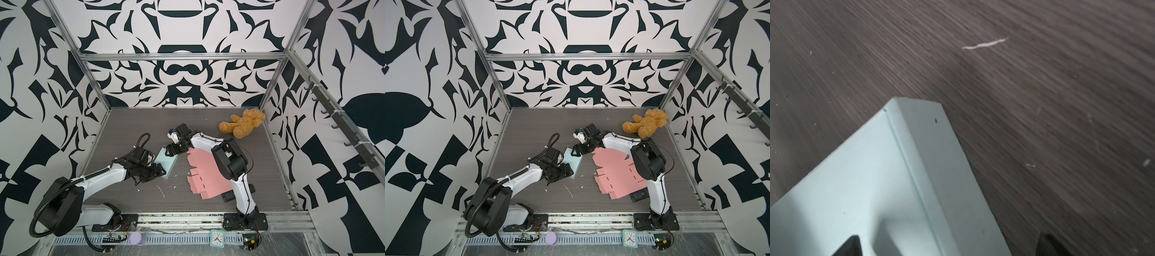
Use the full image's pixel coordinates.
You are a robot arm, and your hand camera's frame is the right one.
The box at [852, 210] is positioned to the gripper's left.
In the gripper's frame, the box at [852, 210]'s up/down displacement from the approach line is 0.3 centimeters up.
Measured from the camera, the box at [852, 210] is 10.6 centimeters away.
